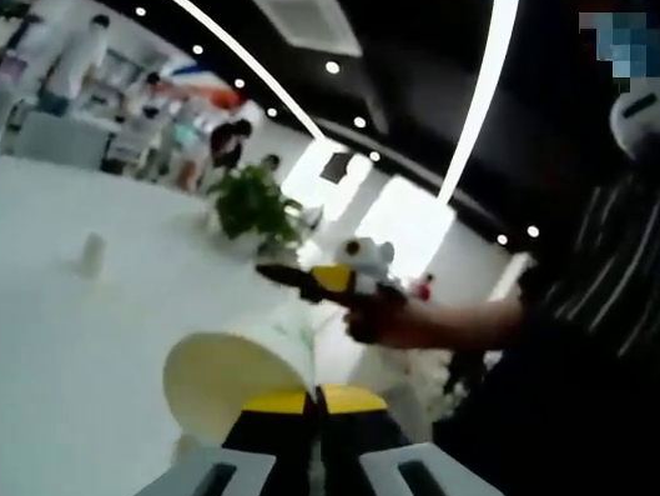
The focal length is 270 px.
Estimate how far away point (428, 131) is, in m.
3.211
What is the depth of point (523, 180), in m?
2.593
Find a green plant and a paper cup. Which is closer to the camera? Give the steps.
Green plant: at (251, 201), depth ≈ 81.4 cm
Paper cup: at (218, 370), depth ≈ 10.2 cm
Compare the depths: 10.2 < 81.4
Closer: paper cup
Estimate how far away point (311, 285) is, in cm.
36.6
